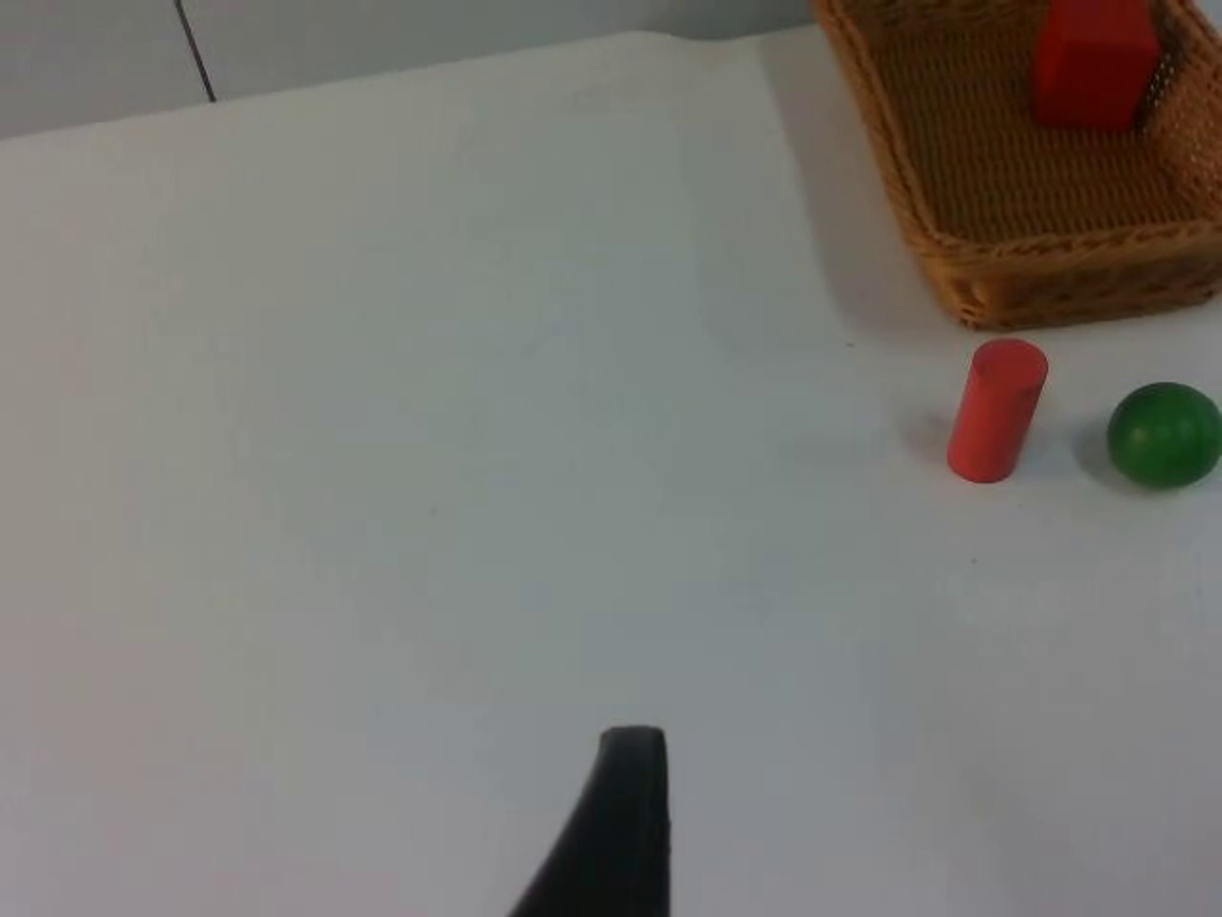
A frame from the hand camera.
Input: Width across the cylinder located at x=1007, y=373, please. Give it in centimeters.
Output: 2.8 centimeters
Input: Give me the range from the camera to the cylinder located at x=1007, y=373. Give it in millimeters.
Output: 469 millimeters
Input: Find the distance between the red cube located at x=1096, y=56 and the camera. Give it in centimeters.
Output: 62.4 centimeters
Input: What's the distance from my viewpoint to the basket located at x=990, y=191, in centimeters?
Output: 62.5 centimeters
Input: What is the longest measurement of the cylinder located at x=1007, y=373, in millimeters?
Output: 64 millimeters
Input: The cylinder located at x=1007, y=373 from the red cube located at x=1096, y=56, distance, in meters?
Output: 0.258 meters
